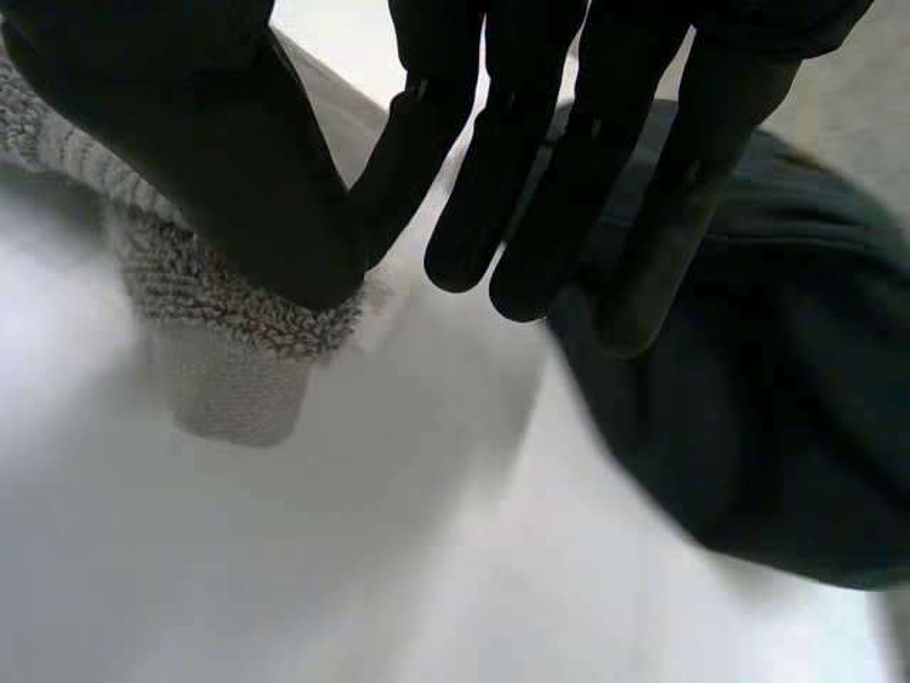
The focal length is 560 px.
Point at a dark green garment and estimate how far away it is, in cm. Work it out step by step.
Location: (775, 487)
Edge pixels: (686, 532), (858, 191)
Size in pixels = sqrt((858 - 686)**2 + (532 - 191)**2) = 382 px
Real size ~ 13.2 cm
Distance = focal length * real size / size in pixels = 560 * 13.2 / 382 = 19.4 cm
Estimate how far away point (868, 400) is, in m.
0.159
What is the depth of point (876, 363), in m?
0.157
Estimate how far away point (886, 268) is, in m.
0.156
